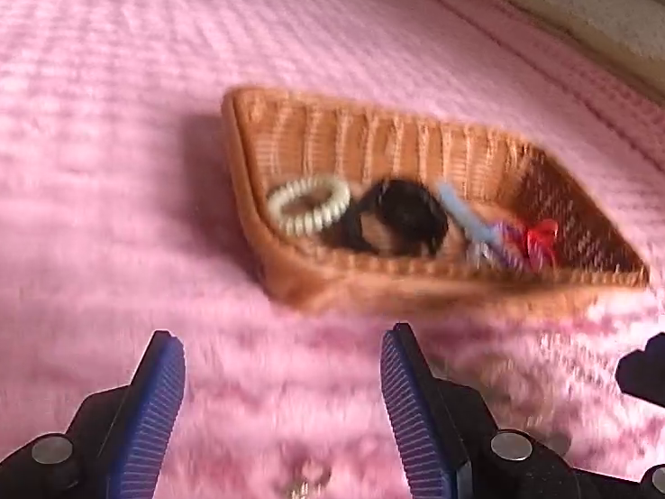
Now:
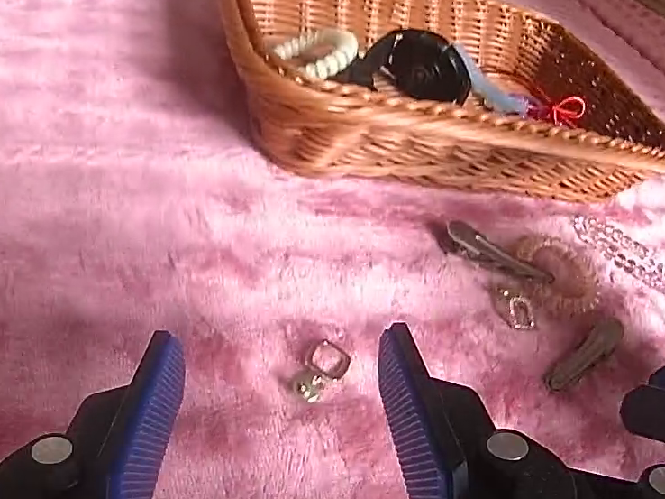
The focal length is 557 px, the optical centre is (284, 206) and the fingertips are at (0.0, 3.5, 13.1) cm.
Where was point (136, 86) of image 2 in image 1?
[158, 226]
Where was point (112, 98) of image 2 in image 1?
[137, 239]
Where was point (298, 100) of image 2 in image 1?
[295, 267]
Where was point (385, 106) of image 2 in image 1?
[367, 268]
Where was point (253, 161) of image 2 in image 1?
[258, 300]
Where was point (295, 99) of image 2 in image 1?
[292, 266]
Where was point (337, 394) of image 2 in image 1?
out of view
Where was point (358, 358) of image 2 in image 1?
[337, 470]
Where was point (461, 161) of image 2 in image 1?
[436, 300]
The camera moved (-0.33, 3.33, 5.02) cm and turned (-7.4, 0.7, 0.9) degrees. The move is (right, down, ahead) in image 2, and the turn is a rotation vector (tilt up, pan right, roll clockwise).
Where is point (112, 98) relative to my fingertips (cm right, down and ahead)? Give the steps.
In image 1: (137, 239)
Lens distortion: too large to triangulate
Depth by eye ~ 26.2 cm
Right of the camera ~ -8.5 cm
Down from the camera ~ -5.3 cm
Offset = (right, down, depth) - fingertips = (-8.5, -5.3, 26.2) - (0.0, 3.5, 13.1) = (-8.5, -8.8, 13.1) cm
Is that point where the fingertips would close? no
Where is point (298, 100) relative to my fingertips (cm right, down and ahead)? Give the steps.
In image 1: (295, 267)
Lens distortion: small
With the camera's turn undone = (295, 267) rotated by (7.4, -0.7, -0.9) degrees = (289, 195)
Shift in y = 195 - 100 = 95 px
Pixels from centre = 195 - 206 = -11 px
Depth = (focal length * move down - pixels from centre * move ahead) / shift = (557 * 3.33 - (-11) * 5.02) / 95 = (1854.81 - (-55.22)) / 95 = 1910.03 / 95 = 20.1 cm
Right of the camera = (x - centre x) * depth / focal length = (298 - 284) * 20.1 / 557 = 0.5 cm
Down from the camera = (y - centre y) * depth / focal length = (100 - 206) * 20.1 / 557 = -3.8 cm
Offset = (right, down, depth) - fingertips = (0.5, -3.8, 20.1) - (0.0, 3.5, 13.1) = (0.5, -7.3, 7.0) cm
Is that point where the fingertips would close? no
